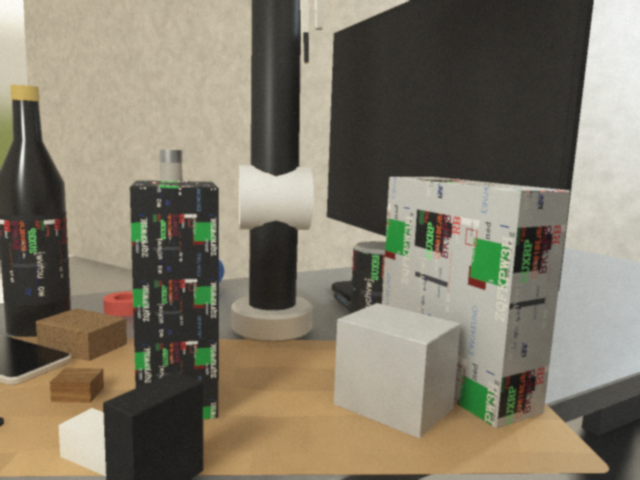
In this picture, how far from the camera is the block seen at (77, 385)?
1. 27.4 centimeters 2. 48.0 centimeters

2

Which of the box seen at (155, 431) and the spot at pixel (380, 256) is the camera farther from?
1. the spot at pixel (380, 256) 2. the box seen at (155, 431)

1

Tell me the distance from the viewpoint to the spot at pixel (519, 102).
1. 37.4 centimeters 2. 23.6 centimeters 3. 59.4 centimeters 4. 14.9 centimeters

3

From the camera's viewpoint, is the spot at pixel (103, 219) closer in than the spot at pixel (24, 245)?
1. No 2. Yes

1

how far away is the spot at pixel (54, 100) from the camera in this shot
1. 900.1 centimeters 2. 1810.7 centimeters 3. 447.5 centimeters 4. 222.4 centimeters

3

